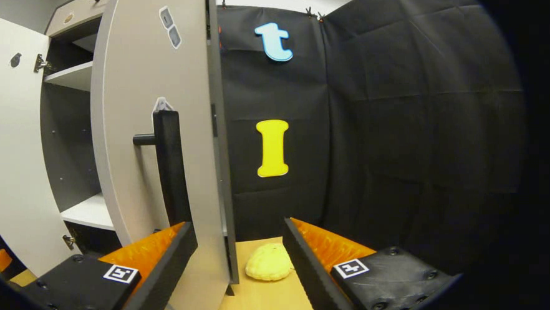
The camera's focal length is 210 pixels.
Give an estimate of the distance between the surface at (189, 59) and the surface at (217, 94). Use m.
0.102 m
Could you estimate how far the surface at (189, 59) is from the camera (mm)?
220 mm
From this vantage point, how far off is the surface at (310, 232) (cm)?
12.5 cm
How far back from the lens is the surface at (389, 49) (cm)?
62.4 cm
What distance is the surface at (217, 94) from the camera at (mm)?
318 mm
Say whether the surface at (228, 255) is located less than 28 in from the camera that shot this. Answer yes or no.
yes
